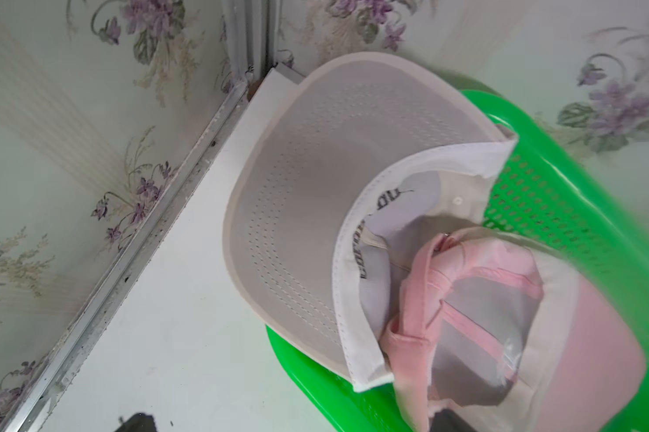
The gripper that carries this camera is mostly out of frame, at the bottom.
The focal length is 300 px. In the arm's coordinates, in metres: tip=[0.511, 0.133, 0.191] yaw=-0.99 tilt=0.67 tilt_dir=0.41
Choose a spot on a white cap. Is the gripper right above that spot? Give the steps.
White cap: pixel (289, 203)
Where the gripper would land: (269, 355)
Error right in the picture ~ 0.007 m
Error up in the picture ~ 0.102 m
Picture right, in the arm's axes = (cos(yaw), sin(yaw)) = (cos(-0.99), sin(-0.99)) = (0.549, -0.836)
Picture up, in the arm's axes = (-sin(yaw), cos(yaw)) = (0.836, 0.549)
Move = error right * picture right + error up * picture up = 0.007 * (0.549, -0.836) + 0.102 * (0.836, 0.549) = (0.089, 0.050) m
Target = tip + move = (0.511, 0.133) + (0.089, 0.050) = (0.600, 0.183) m
Distance to move = sqrt(0.089**2 + 0.050**2) = 0.102 m
Lined up (within 0.02 m)? 0.102 >= 0.02, so no
